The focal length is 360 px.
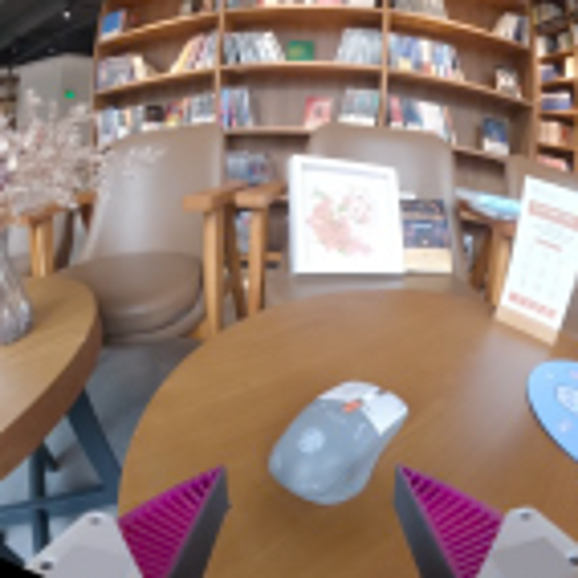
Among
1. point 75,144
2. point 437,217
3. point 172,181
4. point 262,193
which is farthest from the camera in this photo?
point 172,181

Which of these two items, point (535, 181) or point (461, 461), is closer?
point (461, 461)

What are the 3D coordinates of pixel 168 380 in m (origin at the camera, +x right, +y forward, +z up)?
(-0.119, 0.329, -0.087)

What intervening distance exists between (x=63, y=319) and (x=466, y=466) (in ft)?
1.694

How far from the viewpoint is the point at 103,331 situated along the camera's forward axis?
26.74 inches

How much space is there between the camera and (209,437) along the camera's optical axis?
0.262 metres

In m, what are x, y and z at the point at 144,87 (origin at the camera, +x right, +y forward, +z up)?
(-0.893, 1.784, 1.262)

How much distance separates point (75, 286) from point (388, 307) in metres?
0.522

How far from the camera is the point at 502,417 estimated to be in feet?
0.904

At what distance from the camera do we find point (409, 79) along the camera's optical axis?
1632mm

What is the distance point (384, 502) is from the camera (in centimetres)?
20.4

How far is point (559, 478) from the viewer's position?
198mm

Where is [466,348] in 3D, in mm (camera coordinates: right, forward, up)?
(213, 389, -67)

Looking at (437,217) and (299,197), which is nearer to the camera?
(299,197)

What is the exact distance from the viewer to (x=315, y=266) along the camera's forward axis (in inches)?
32.55

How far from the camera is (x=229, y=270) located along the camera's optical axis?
1.301m

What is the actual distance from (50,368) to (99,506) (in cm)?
48.8

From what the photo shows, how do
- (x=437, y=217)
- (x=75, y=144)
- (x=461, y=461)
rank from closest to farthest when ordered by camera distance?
1. (x=461, y=461)
2. (x=75, y=144)
3. (x=437, y=217)

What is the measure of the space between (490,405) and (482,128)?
1985mm

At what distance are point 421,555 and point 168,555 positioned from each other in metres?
0.082

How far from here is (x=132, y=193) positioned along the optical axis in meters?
1.054

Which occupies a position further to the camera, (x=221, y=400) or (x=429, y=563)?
(x=221, y=400)
